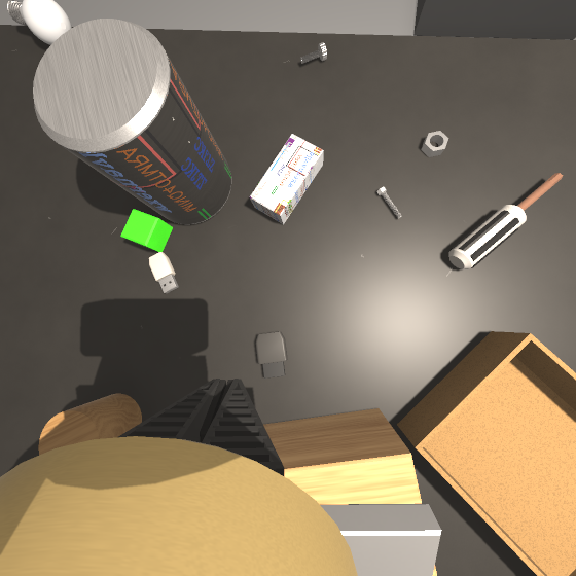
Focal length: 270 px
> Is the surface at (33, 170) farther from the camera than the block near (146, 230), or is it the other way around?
The surface at (33, 170)
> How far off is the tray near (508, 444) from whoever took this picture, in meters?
0.19 meters
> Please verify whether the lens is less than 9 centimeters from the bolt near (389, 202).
Nope
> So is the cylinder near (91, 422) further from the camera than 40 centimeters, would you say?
Nope
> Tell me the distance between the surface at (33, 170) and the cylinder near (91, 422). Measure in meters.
0.25 meters
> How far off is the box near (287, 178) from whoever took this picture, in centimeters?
21 centimeters
